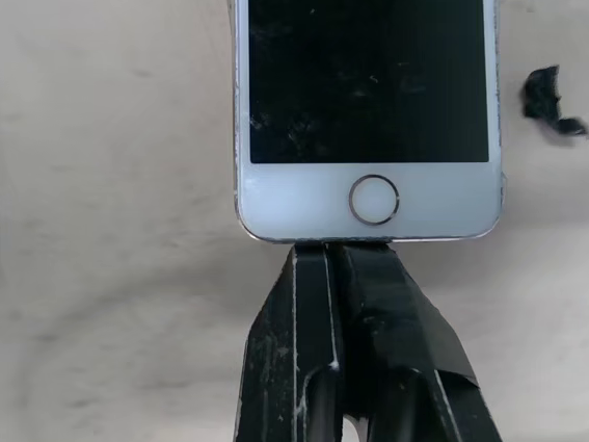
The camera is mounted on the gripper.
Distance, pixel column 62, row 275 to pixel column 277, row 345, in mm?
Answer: Approximately 65 mm.
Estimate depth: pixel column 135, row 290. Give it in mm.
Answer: Approximately 100 mm.
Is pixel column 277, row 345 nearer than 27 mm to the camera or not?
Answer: No
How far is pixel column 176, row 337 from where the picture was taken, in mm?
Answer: The camera is 101 mm from pixel column 176, row 337.
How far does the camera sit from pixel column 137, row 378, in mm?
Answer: Looks like 101 mm.
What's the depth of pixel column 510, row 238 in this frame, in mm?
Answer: Roughly 104 mm from the viewpoint.
